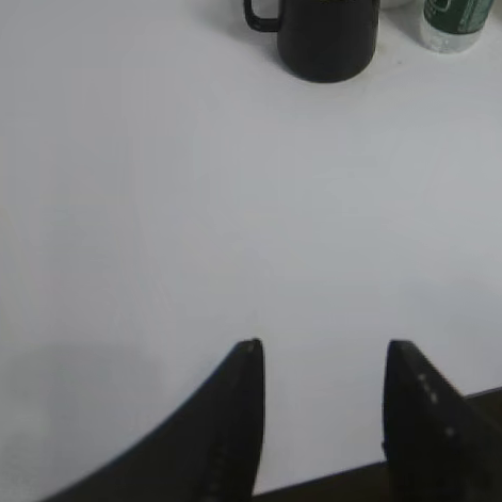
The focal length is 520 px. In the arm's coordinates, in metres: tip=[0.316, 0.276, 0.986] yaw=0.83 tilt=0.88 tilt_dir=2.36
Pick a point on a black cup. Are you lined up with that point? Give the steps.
Black cup: pixel (327, 36)
Spot straight below the gripper: (300, 478)
Error right in the image ~ 0.015 m
Error up in the image ~ 0.323 m
Image right, in the arm's axes = (cos(yaw), sin(yaw)) = (cos(0.83), sin(0.83)) = (0.675, 0.738)
Image up, in the arm's axes = (-sin(yaw), cos(yaw)) = (-0.738, 0.675)
Move = error right * image right + error up * image up = 0.015 * (0.675, 0.738) + 0.323 * (-0.738, 0.675) = (-0.228, 0.229) m
Goal = tip + move = (0.316, 0.276) + (-0.228, 0.229) = (0.088, 0.505) m
Length of the move = sqrt((-0.228)**2 + 0.229**2) = 0.323 m
Lined up (within 0.02 m)? 0.323 >= 0.02, so no
